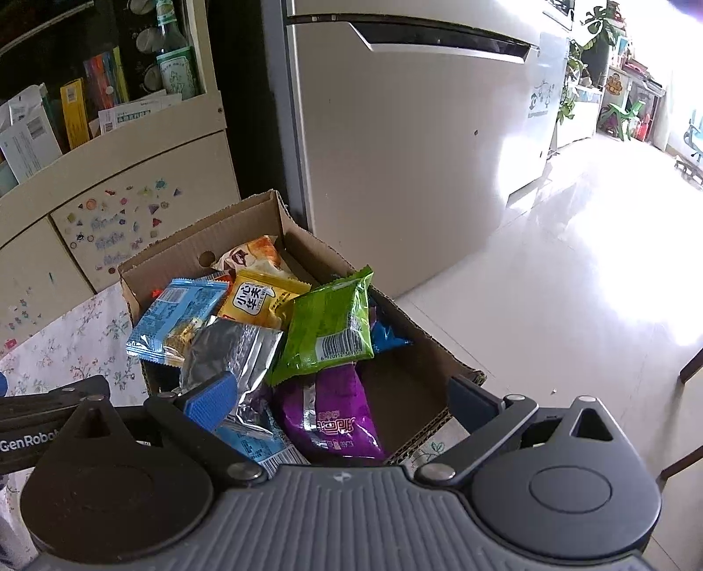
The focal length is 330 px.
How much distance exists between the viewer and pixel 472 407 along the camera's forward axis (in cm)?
10.2

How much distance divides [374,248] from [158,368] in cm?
39.7

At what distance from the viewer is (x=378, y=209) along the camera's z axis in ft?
1.612

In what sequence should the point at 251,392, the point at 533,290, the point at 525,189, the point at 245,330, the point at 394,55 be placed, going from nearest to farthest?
1. the point at 251,392
2. the point at 245,330
3. the point at 394,55
4. the point at 533,290
5. the point at 525,189

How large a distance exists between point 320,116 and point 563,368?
0.673m

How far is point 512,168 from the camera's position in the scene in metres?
0.674

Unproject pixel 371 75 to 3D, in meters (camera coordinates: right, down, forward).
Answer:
(0.035, -0.275, 0.330)

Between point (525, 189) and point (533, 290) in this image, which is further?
point (525, 189)

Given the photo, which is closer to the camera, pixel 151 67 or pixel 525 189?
pixel 151 67

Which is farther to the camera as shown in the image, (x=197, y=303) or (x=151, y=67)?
(x=151, y=67)

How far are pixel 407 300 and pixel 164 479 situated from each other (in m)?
0.682

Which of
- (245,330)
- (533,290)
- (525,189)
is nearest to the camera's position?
(245,330)

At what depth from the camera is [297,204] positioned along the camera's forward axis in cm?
48.2

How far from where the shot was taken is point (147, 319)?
0.237 metres

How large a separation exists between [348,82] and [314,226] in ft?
0.662

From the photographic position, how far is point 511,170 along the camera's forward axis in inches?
26.79

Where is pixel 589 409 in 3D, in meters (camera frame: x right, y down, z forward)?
(0.070, 0.031, 0.069)

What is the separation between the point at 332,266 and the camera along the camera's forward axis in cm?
30.1

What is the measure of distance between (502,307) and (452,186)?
0.316 meters

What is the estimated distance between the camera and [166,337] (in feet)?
0.722

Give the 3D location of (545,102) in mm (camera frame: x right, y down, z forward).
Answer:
(675, -655, 778)

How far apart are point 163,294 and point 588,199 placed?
5.277 feet

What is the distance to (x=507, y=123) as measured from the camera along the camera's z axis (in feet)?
1.817
